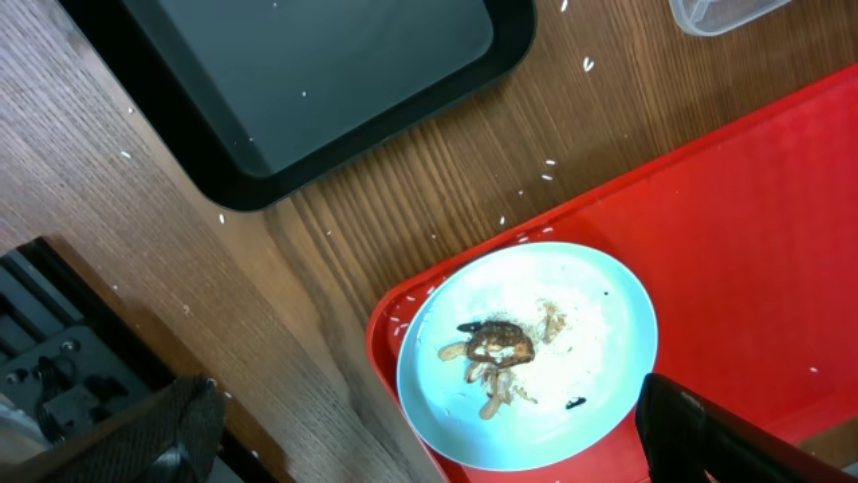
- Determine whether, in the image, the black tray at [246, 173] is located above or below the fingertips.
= above
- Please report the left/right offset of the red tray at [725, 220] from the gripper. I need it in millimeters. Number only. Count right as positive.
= 209
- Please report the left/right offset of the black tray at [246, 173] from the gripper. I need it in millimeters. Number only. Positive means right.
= -106
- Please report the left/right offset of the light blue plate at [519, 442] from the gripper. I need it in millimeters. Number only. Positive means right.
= 70
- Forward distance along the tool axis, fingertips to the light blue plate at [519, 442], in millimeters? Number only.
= 163
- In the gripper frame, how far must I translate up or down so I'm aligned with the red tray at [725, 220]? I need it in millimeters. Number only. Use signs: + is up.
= -48
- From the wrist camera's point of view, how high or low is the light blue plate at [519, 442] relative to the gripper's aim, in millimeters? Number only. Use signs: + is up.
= -214
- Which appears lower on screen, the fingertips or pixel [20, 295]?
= the fingertips
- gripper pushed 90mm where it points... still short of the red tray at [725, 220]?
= yes
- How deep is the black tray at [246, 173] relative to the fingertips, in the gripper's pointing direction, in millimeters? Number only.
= 172
